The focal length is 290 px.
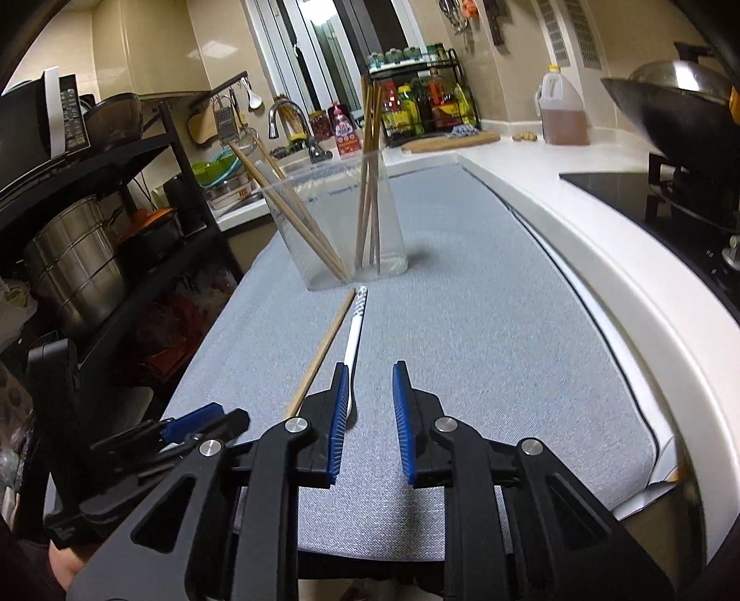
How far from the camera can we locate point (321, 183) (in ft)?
0.943

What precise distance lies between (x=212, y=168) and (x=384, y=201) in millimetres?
1141

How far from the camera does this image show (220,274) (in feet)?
3.110

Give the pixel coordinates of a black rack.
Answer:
(99, 171)

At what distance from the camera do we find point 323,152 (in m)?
1.077

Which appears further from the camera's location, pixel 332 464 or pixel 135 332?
pixel 135 332

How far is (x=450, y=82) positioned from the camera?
90.5cm

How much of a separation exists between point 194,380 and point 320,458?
30.4 centimetres

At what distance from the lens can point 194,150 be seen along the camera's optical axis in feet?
3.793

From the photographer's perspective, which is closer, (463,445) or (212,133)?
(463,445)

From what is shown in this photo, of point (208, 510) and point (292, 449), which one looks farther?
point (292, 449)

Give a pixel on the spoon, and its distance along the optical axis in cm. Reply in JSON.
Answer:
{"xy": [354, 342], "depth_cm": 26.7}

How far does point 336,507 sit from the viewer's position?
0.488 ft

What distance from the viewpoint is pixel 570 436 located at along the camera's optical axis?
13.5 cm

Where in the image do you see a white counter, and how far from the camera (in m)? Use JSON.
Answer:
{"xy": [601, 241], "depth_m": 0.197}

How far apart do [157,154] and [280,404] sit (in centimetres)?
95.6

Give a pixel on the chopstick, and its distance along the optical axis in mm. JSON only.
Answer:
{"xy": [324, 347], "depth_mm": 278}

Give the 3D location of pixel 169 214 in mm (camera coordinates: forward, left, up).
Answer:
(680, 612, 269)

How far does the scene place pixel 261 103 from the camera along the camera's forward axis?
3.493 feet

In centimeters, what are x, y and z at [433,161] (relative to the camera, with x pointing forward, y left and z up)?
(71.1, -17.7, 39.4)

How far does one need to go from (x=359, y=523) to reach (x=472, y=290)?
23.9 centimetres
